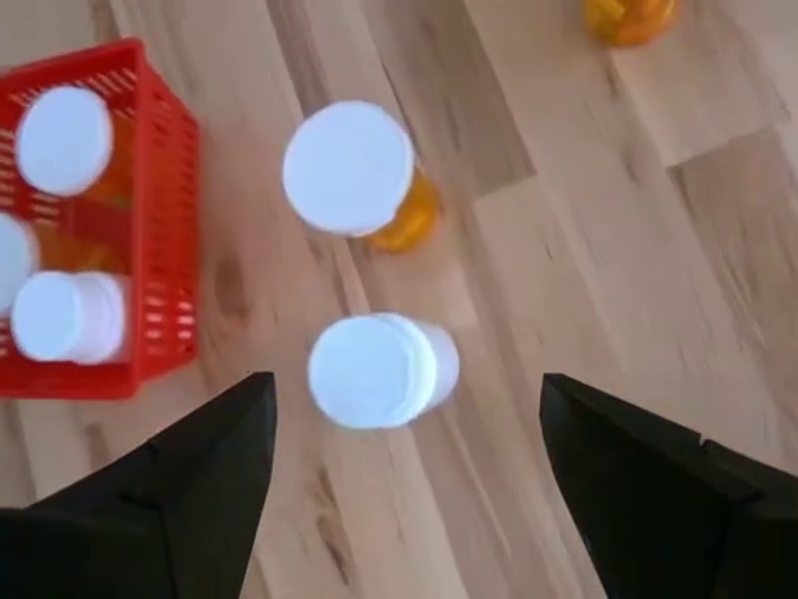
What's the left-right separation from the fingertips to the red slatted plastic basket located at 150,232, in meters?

Left by 0.10 meters

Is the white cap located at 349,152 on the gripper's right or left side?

Left

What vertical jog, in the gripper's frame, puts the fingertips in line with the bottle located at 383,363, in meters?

Down by 0.02 meters

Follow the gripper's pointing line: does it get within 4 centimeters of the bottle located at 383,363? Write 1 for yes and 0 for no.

1

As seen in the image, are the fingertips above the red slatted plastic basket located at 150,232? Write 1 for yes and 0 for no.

0

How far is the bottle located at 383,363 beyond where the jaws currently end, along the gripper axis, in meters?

0.05 meters

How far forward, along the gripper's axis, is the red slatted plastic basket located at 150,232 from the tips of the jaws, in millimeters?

128 millimeters

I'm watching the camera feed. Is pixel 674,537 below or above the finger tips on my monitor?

Below

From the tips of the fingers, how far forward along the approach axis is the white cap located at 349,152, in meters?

0.09 meters

